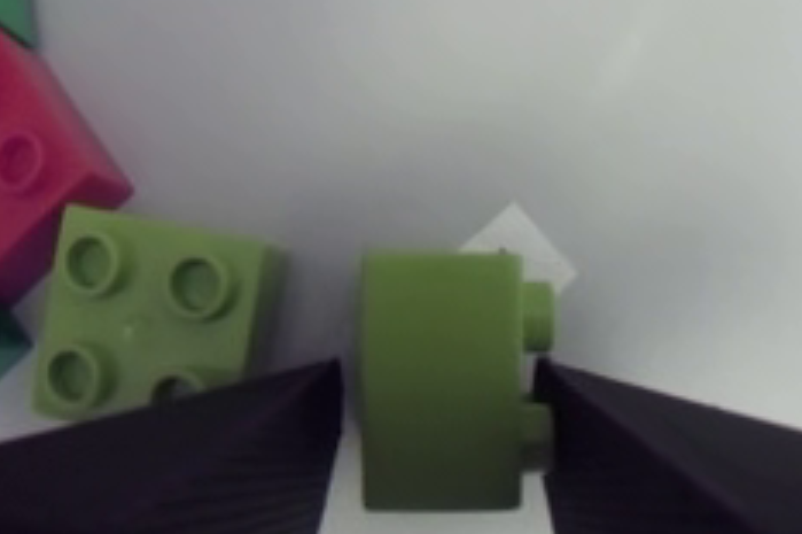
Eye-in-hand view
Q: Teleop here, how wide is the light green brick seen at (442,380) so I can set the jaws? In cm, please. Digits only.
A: 1.9
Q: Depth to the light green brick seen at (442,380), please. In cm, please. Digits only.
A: 8.6
